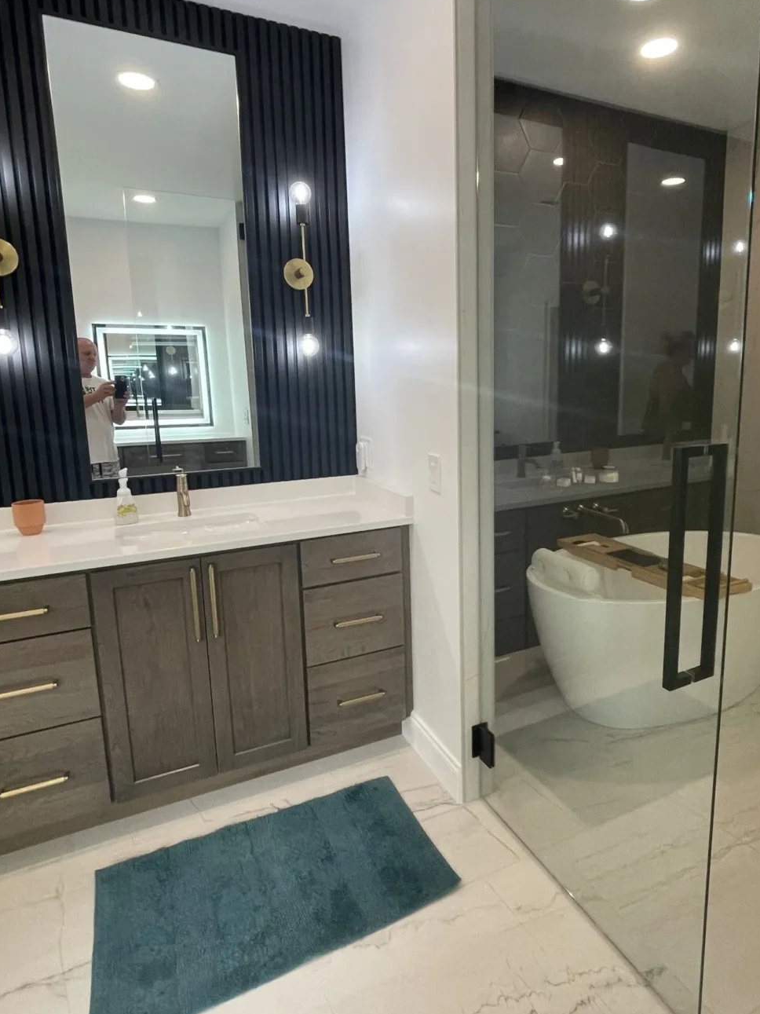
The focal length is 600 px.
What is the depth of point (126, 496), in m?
2.242
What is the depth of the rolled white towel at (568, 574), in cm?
228.3
